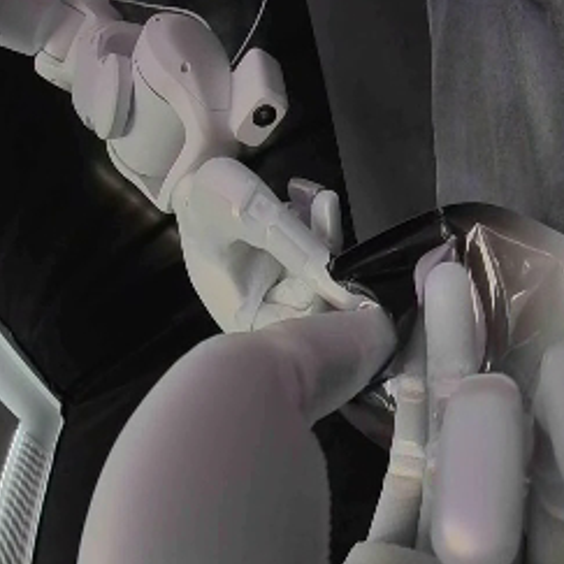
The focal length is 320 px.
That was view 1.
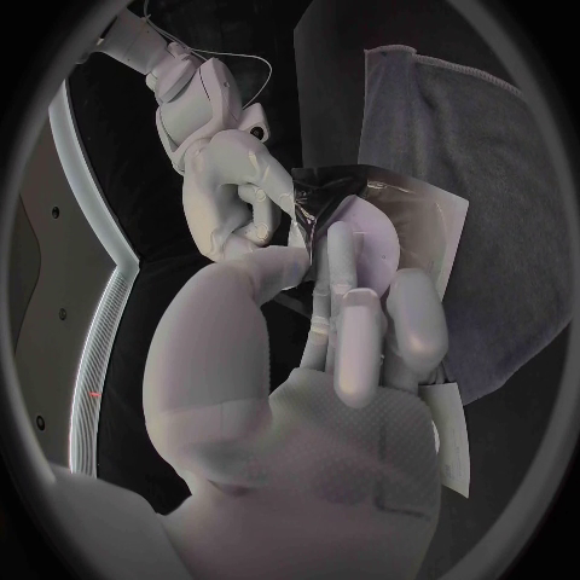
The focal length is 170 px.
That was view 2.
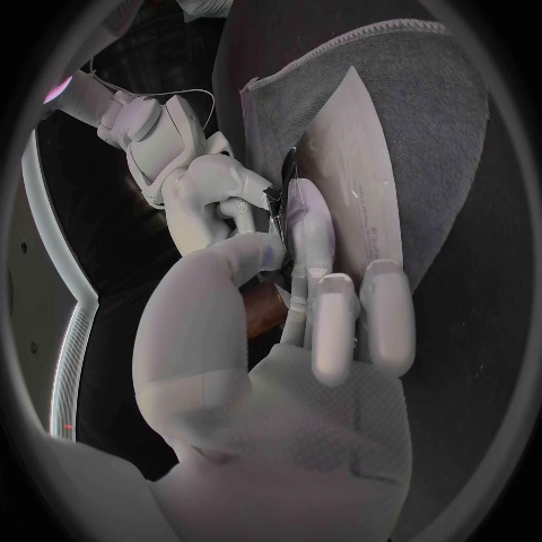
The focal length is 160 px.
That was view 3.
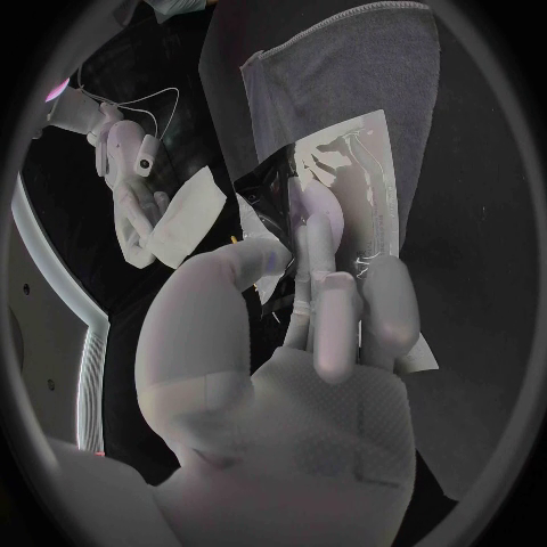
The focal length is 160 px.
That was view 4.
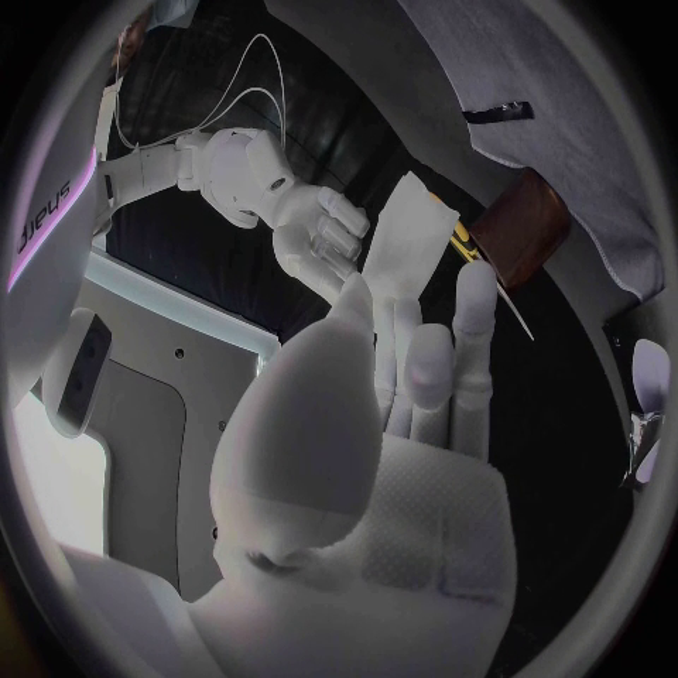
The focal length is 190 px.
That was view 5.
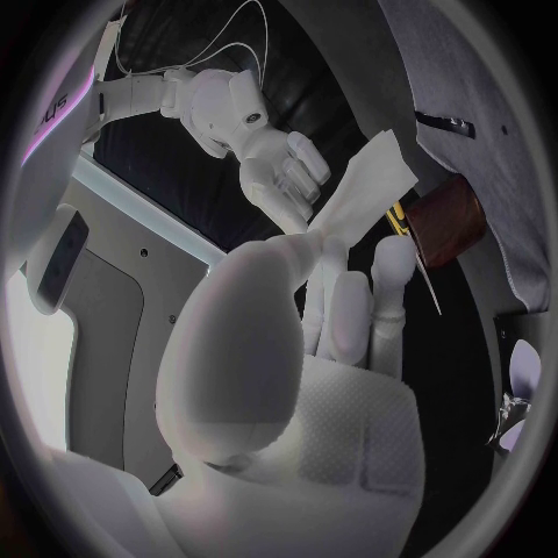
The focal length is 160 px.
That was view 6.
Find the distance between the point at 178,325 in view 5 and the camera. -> Estimated at 1202 mm.
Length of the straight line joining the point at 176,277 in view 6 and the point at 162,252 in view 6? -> Best guess: 238 mm.
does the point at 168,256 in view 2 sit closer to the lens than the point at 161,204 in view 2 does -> No.
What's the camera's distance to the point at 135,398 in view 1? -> 1255 mm, roughly.
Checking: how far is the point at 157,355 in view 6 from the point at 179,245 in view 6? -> Close to 852 mm.
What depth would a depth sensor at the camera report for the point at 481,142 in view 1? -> The camera is 197 mm from the point at 481,142 in view 1.
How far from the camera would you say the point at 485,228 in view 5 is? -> Close to 155 mm.
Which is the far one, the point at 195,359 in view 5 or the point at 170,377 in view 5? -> The point at 195,359 in view 5, by depth.
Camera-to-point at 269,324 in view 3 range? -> 283 mm, roughly.
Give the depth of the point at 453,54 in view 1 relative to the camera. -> Maybe 198 mm.
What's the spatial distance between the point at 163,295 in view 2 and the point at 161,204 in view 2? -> I get 553 mm.
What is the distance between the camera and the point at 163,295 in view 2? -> Close to 1004 mm.
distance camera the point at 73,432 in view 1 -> 1322 mm.
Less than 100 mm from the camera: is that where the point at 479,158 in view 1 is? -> No.
